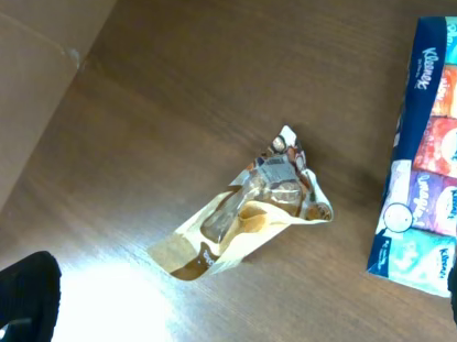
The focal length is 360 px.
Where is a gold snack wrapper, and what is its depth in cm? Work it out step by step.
Location: (274, 198)
Edge pixels: (189, 280), (310, 171)
Size in the image = √((310 - 189)² + (280 - 171)²) = 163 px
Actual size ≈ 17.6 cm
Depth = focal length · actual size / size in the image = 360 · 17.6 / 163 = 38.9 cm
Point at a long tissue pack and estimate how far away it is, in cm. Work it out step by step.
Location: (411, 257)
Edge pixels: (407, 285), (455, 18)
Size in the image = √((455 - 407)² + (285 - 18)²) = 271 px
Actual size ≈ 26.2 cm
Depth = focal length · actual size / size in the image = 360 · 26.2 / 271 = 34.8 cm
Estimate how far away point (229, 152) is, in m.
0.462
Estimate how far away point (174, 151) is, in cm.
48.8
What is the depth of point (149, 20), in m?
0.551
